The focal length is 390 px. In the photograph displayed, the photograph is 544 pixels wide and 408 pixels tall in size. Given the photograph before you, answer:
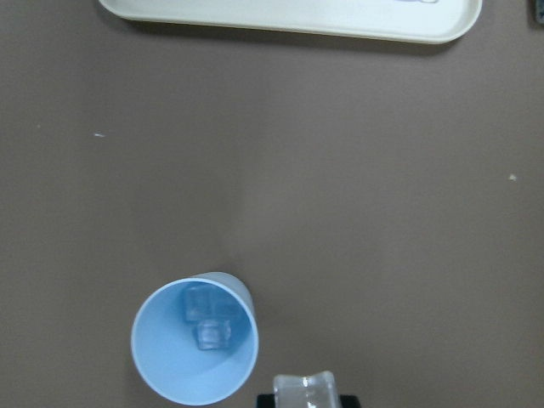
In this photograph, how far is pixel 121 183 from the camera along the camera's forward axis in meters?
0.32

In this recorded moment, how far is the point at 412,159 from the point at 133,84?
23.5 centimetres

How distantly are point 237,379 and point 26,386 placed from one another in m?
0.20

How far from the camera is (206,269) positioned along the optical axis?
0.32 metres

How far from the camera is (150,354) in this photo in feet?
0.83

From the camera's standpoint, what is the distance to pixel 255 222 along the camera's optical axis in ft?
1.05

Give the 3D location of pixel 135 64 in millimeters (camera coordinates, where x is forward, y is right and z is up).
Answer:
(323, -113, 114)

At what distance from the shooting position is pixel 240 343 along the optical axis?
0.960 feet

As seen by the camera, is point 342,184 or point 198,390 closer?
point 198,390

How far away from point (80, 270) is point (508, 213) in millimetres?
350

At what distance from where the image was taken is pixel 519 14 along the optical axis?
31.3 cm

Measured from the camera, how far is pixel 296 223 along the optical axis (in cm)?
31.8

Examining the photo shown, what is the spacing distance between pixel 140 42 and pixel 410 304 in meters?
0.31

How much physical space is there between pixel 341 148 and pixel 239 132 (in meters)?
0.08

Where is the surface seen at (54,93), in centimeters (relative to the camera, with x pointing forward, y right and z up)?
(32.5, -18.1, 9.0)

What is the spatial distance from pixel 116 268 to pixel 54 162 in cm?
10.1

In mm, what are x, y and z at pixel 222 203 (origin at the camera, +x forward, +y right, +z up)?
(320, -41, -1)

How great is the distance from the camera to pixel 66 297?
12.76 inches

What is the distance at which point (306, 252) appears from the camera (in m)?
0.32

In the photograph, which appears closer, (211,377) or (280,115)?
(211,377)

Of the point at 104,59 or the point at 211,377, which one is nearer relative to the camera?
the point at 211,377
